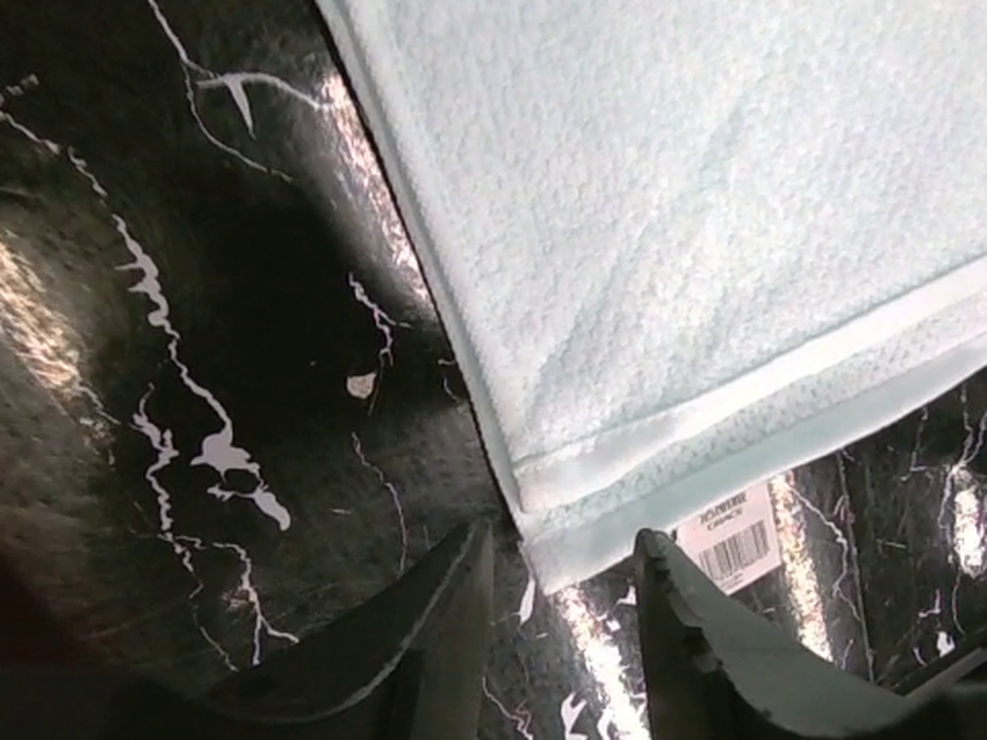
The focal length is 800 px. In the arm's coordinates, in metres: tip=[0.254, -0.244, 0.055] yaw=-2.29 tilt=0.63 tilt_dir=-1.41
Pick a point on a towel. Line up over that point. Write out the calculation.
Towel: pixel (737, 198)
Spot straight below the gripper: (485, 463)
Error right in the image ≈ 0.060 m
Error up in the image ≈ 0.058 m
Image right, in the arm's axes = (cos(yaw), sin(yaw)) = (cos(-2.29), sin(-2.29)) = (-0.659, -0.752)
Image up, in the arm's axes = (-sin(yaw), cos(yaw)) = (0.752, -0.659)
Move = error right × image right + error up × image up = 0.060 × (-0.659, -0.752) + 0.058 × (0.752, -0.659) = (0.004, -0.083) m
Target = tip + move = (0.254, -0.244) + (0.004, -0.083) = (0.258, -0.327) m
Distance to move = √(0.004² + (-0.083)²) = 0.083 m
Lined up before moving (within 0.02 m)? 0.083 ≥ 0.02, so no
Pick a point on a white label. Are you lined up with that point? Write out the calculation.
White label: pixel (726, 537)
Spot straight below the gripper: (485, 463)
Error right in the image ≈ 0.071 m
Error up in the image ≈ -0.036 m
Image right, in the arm's axes = (cos(yaw), sin(yaw)) = (cos(-2.29), sin(-2.29)) = (-0.659, -0.752)
Image up, in the arm's axes = (-sin(yaw), cos(yaw)) = (0.752, -0.659)
Move = error right × image right + error up × image up = 0.071 × (-0.659, -0.752) + (-0.036) × (0.752, -0.659) = (-0.074, -0.030) m
Target = tip + move = (0.254, -0.244) + (-0.074, -0.030) = (0.180, -0.274) m
Distance to move = √((-0.074)² + (-0.030)²) = 0.080 m
Lined up (within 0.02 m)? 0.080 ≥ 0.02, so no
